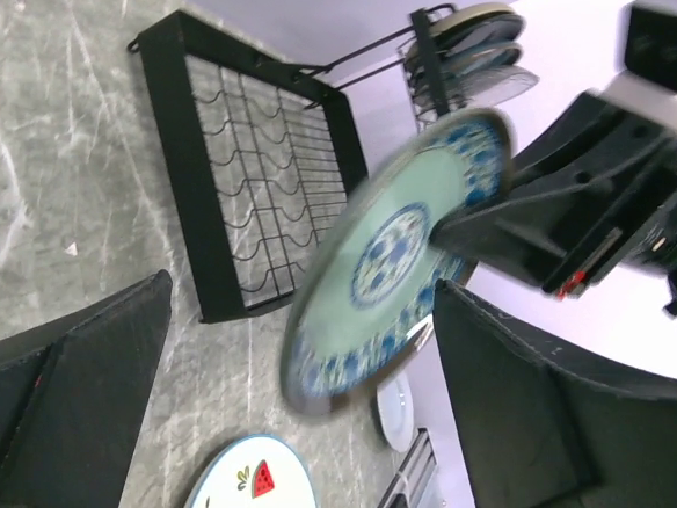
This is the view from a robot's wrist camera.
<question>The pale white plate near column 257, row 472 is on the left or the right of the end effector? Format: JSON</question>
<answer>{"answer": "left"}</answer>
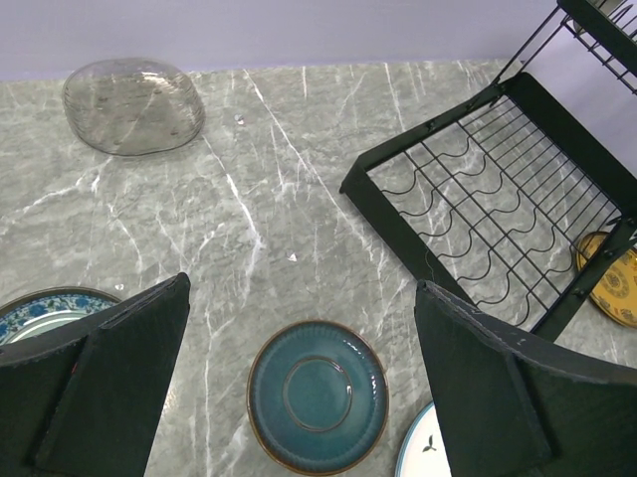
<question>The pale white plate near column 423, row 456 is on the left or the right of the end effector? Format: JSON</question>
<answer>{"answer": "right"}</answer>
